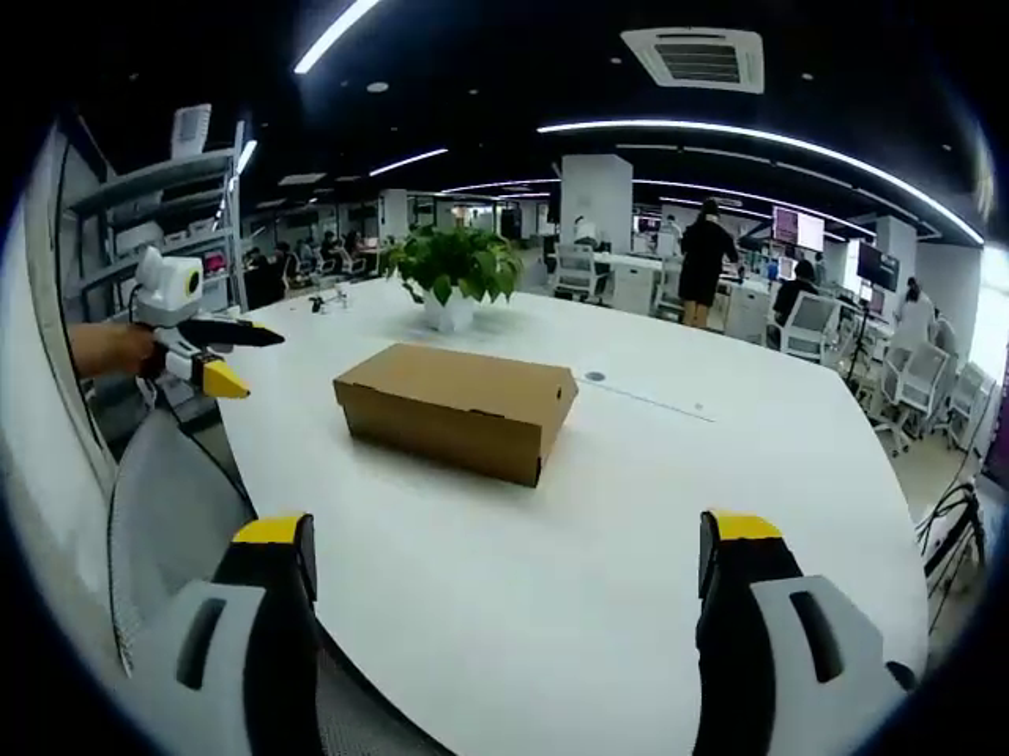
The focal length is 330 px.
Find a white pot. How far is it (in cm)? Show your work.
Pixel: (450, 318)
Edges: (427, 314), (473, 306)
Span in pixels = √((473 − 427)² + (314 − 306)²) = 47 px
Actual span ≈ 13.3 cm
Depth = focal length × actual span / span in pixels = 330 × 13.3 / 47 = 93.4 cm
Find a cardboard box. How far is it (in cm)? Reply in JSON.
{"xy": [478, 413], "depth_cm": 35.3}
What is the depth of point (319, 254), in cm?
547.3
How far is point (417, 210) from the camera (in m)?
5.59
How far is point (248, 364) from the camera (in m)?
0.70
